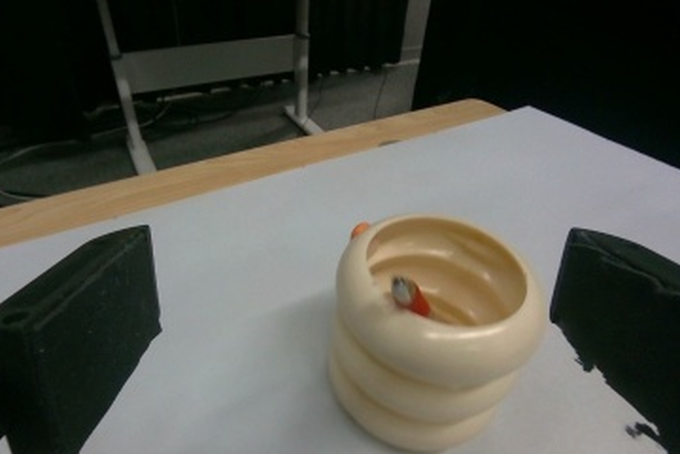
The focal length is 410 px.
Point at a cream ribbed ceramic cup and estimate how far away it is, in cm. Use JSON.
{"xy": [422, 371], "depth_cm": 17.6}
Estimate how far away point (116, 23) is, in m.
1.542
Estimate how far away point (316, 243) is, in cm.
36.0
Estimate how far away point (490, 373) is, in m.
0.177
